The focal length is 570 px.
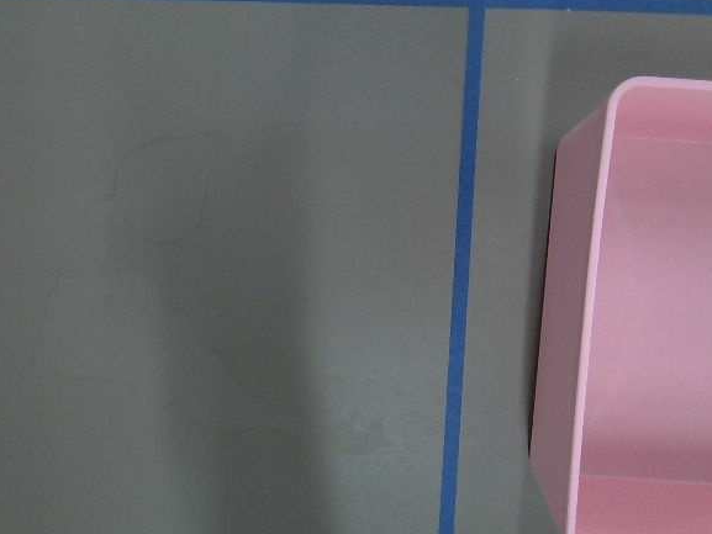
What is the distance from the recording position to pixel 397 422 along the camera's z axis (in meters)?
0.381

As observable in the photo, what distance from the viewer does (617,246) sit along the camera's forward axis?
36.4cm

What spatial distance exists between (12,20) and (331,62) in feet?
0.674

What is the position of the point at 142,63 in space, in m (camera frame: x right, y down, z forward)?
(-0.136, -0.130, 0.361)

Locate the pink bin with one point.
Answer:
(573, 342)

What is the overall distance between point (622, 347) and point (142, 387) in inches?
12.49

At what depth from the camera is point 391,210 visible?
368 mm

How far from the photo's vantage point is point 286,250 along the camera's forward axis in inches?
14.62

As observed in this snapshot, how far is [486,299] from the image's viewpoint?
1.222ft

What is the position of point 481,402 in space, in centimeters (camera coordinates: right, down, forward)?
(8.3, 9.0, 37.9)

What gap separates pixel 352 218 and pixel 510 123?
0.384 feet

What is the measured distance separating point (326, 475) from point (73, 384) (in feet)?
0.595

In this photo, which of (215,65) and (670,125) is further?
(215,65)

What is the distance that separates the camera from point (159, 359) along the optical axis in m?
0.379

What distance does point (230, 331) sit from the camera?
1.236 ft

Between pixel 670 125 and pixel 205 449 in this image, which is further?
pixel 205 449

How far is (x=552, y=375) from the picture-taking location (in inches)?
13.00

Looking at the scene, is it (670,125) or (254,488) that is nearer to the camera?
(670,125)
